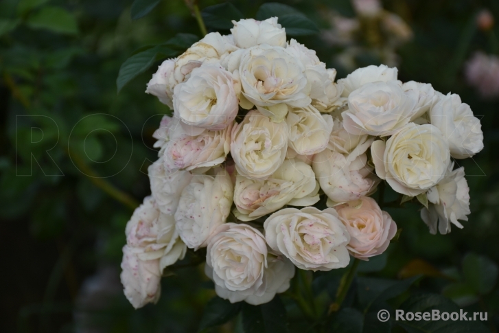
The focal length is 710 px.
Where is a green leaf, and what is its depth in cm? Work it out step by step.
Location: (288, 18)
Endpoints: (260, 7), (318, 31)
Size in pixels = sqrt((318 - 260)**2 + (31 - 7)**2) = 63 px
Physical size ~ 4.9 cm
Distance from the camera = focal length * physical size / size in pixels = 710 * 4.9 / 63 = 55.2 cm
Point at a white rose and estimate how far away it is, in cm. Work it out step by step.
Location: (245, 266)
Endpoints: (210, 238), (283, 292)
Size in pixels = sqrt((283 - 210)**2 + (292 - 238)**2) = 91 px
Physical size ~ 5.8 cm
Distance from the camera = focal length * physical size / size in pixels = 710 * 5.8 / 91 = 45.3 cm
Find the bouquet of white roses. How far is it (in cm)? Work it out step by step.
Location: (286, 163)
Endpoints: (132, 215), (478, 121)
Size in pixels = sqrt((478 - 132)**2 + (215 - 121)**2) = 359 px
Physical size ~ 22.9 cm
Distance from the camera = focal length * physical size / size in pixels = 710 * 22.9 / 359 = 45.3 cm
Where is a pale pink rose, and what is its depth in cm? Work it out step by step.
Location: (195, 147)
Endpoints: (163, 152), (230, 144)
Size in pixels = sqrt((230 - 163)**2 + (152 - 144)**2) = 67 px
Physical size ~ 4.3 cm
Distance from the camera = focal length * physical size / size in pixels = 710 * 4.3 / 67 = 45.6 cm
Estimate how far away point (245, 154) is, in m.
0.444
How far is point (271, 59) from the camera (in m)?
0.453
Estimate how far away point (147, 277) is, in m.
0.502
